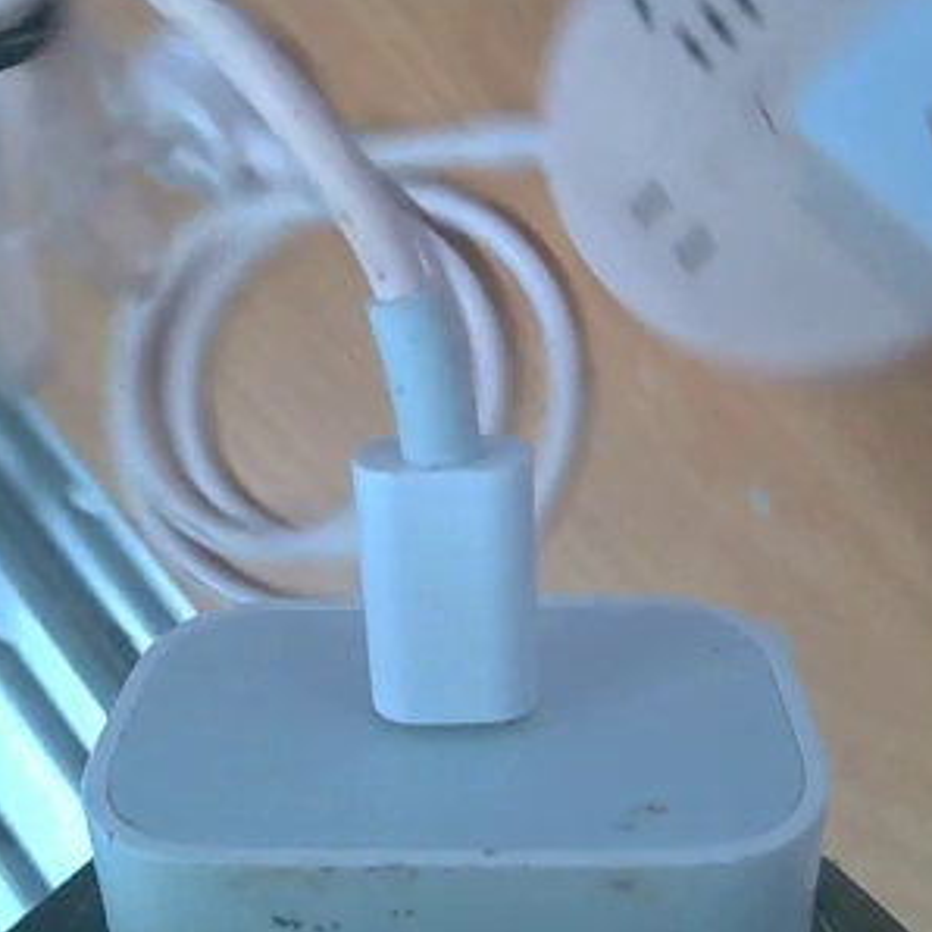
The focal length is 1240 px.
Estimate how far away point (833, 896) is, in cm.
7.7
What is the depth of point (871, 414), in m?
0.249
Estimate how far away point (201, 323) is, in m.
0.293
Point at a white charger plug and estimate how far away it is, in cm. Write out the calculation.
Pixel: (461, 896)
Edges: (107, 916), (811, 916)
Size in pixels = 811 - 107 = 704 px
Real size ≈ 4.0 cm
Depth = focal length · real size / size in pixels = 1240 · 4.0 / 704 = 7.0 cm
